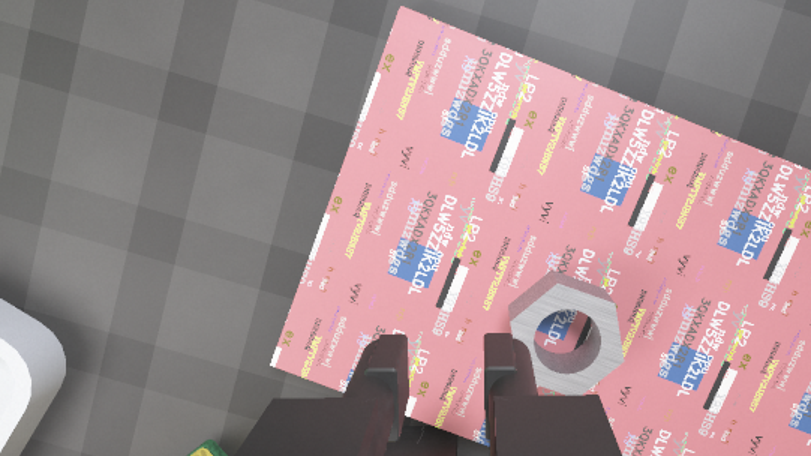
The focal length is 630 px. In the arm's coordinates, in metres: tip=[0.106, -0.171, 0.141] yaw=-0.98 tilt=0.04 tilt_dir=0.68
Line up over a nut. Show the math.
Nut: pixel (579, 360)
Going straight down, the gripper lands at: (457, 286)
Error right in the picture: about 0.046 m
Error up in the picture: about -0.027 m
Picture right, in the arm's axes = (cos(yaw), sin(yaw)) = (cos(-0.98), sin(-0.98)) = (0.557, -0.830)
Picture up, in the arm's axes = (-sin(yaw), cos(yaw)) = (0.830, 0.557)
Move = error right * picture right + error up * picture up = 0.046 * (0.557, -0.830) + (-0.027) * (0.830, 0.557) = (0.003, -0.053) m
Goal = tip + move = (0.106, -0.171) + (0.003, -0.053) = (0.109, -0.224) m
Length of the move = sqrt(0.003^2 + (-0.053)^2) = 0.053 m
Lined up to begin with (within 0.02 m)? 0.053 >= 0.02, so no
